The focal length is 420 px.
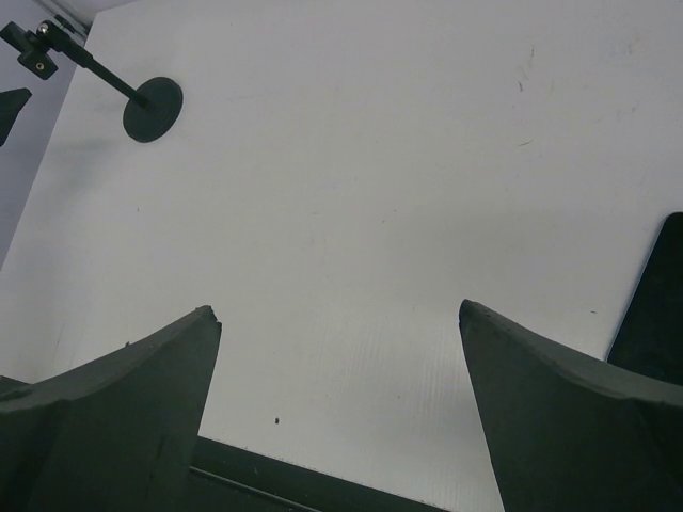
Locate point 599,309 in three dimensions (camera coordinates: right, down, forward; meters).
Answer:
(0.213, 0.040, 0.344)

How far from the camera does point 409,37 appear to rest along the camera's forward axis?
49.7 centimetres

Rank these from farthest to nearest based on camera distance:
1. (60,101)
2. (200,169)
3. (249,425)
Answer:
(60,101) → (200,169) → (249,425)

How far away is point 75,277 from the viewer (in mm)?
619

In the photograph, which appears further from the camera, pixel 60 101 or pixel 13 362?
pixel 60 101

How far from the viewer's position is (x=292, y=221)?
49.1 cm

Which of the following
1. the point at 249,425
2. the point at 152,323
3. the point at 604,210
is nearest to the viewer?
the point at 604,210

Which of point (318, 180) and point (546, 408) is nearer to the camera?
point (546, 408)

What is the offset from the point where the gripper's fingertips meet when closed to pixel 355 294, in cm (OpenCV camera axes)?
(1.5, 1.7, 28.5)

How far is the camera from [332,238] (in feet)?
1.521

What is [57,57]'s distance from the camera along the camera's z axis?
2.795ft

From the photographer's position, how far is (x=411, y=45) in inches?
19.44

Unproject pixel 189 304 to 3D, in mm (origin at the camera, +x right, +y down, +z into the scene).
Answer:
(-191, 53, 518)

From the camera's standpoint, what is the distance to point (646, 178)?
1.170ft

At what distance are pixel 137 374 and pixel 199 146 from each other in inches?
21.96

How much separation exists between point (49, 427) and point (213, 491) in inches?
17.20

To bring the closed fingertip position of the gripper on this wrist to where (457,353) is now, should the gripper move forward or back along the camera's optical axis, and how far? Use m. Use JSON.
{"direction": "forward", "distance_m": 0.229}

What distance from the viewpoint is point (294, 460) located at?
0.411 meters

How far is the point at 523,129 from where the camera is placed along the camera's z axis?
411 mm

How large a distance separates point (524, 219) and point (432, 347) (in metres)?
0.147

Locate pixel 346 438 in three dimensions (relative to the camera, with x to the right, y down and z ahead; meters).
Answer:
(0.003, 0.169, 0.397)

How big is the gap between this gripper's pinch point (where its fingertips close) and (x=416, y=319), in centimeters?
26.6

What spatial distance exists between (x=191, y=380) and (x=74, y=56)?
23.82 inches

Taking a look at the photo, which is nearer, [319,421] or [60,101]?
[319,421]

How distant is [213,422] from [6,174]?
0.671m

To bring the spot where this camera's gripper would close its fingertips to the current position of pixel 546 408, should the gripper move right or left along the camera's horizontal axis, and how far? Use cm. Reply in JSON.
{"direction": "right", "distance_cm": 4.4}

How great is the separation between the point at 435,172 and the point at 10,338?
683mm
